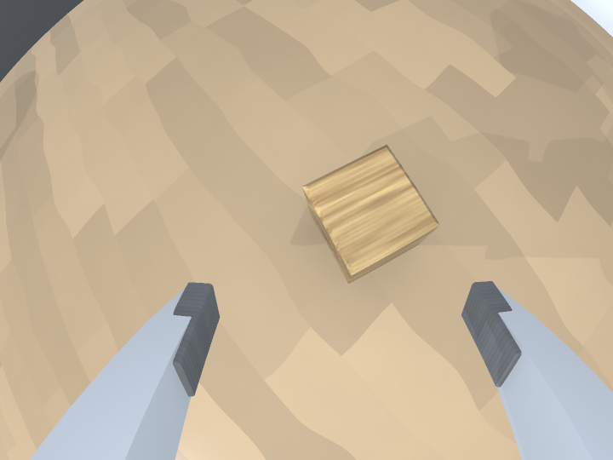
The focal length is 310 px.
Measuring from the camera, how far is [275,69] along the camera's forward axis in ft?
0.482

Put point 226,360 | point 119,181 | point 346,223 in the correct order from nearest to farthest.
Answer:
point 346,223, point 226,360, point 119,181

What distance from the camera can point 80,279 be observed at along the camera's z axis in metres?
0.128

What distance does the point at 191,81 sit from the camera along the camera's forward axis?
0.152m

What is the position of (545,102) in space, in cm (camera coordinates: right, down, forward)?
(13.3, -7.1, 12.8)

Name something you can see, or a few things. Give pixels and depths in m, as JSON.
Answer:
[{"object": "block", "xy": [369, 212], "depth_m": 0.090}]

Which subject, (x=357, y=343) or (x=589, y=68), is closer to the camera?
(x=357, y=343)

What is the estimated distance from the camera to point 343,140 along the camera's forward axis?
0.131 meters

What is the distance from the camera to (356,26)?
5.94 inches

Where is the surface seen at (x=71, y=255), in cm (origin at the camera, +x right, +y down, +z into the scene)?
(-12.5, 1.3, 13.2)

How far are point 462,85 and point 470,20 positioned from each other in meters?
0.065

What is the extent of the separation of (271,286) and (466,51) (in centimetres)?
16.3

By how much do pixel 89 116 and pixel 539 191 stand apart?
0.257 meters

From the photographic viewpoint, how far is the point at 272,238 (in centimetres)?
12.3

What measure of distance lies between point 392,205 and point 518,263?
0.070 m

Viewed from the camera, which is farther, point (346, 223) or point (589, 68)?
point (589, 68)

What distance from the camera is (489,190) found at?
0.390 ft

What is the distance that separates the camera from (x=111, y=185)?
14.0cm
